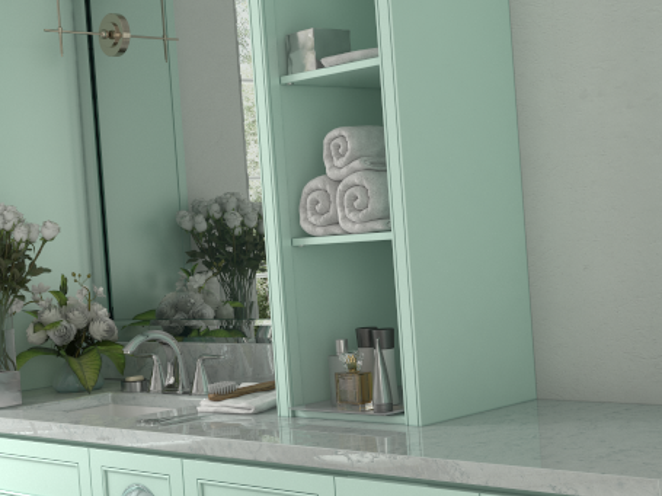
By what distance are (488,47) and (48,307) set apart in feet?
6.07

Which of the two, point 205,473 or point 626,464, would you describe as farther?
point 205,473

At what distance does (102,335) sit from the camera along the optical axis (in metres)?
4.27

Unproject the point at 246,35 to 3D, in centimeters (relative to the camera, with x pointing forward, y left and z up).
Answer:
(399, 26, 65)

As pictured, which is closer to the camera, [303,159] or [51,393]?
[303,159]

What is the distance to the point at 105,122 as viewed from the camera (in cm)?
456

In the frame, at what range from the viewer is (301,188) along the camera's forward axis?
3.35 metres

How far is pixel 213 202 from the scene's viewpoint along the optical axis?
13.6 feet

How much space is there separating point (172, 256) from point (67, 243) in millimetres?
478

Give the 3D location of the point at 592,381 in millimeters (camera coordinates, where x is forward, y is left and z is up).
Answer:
(3137, -643, -329)

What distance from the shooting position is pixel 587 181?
312 centimetres

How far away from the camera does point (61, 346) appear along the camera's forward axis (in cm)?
426

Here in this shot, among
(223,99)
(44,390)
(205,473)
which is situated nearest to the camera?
(205,473)

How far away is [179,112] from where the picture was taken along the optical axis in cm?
425

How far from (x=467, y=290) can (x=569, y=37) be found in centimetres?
67

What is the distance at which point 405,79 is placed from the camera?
2974 millimetres

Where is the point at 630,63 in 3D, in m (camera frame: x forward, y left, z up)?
(3.00, -0.71, 0.44)

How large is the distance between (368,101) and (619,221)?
0.83m

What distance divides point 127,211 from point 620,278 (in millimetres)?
2014

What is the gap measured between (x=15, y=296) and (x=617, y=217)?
201 cm

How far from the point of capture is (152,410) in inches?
160

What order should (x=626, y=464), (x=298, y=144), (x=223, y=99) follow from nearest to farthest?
1. (x=626, y=464)
2. (x=298, y=144)
3. (x=223, y=99)

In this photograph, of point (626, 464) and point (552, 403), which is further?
point (552, 403)
